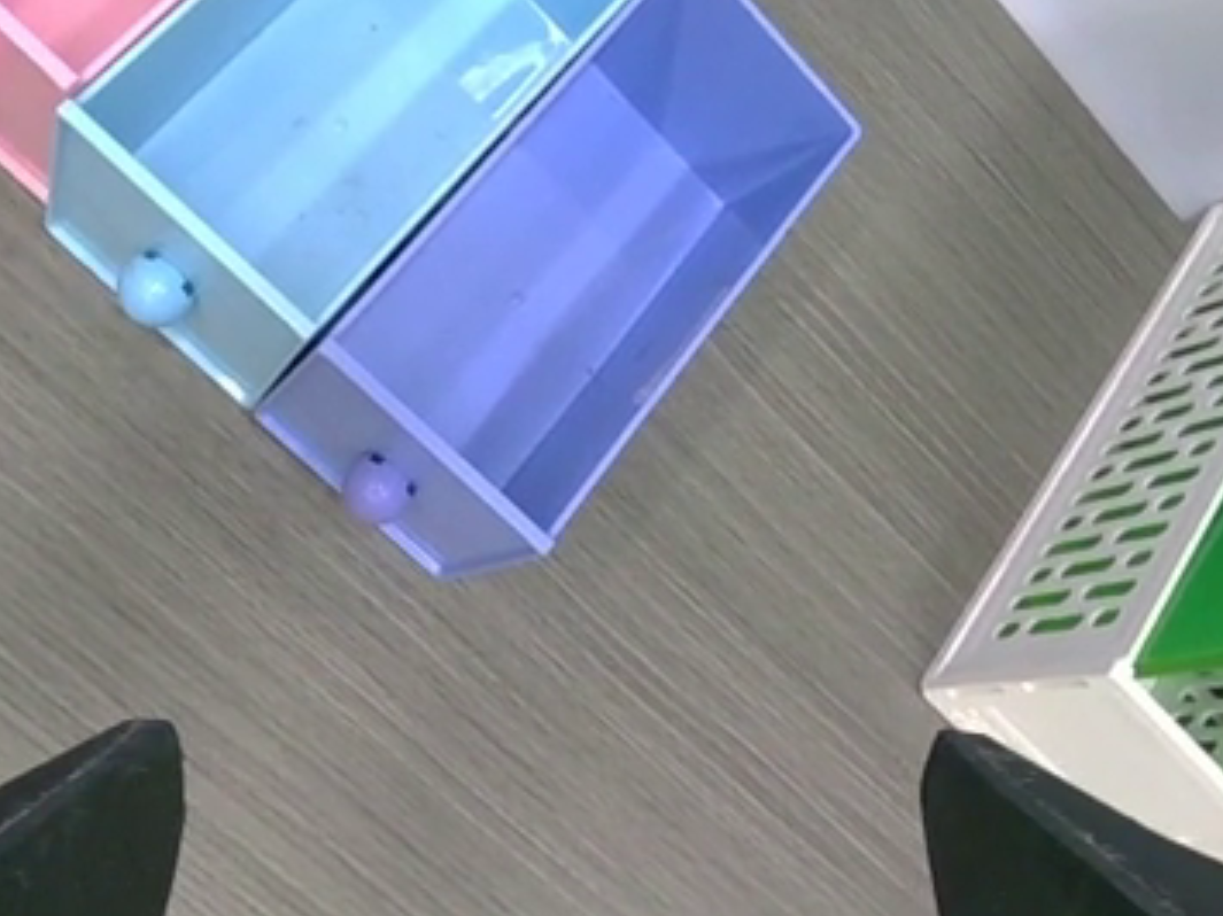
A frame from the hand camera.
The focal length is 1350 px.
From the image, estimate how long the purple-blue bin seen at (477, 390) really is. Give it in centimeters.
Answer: About 18.0 centimetres
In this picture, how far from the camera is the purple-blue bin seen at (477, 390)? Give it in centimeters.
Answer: About 40.5 centimetres
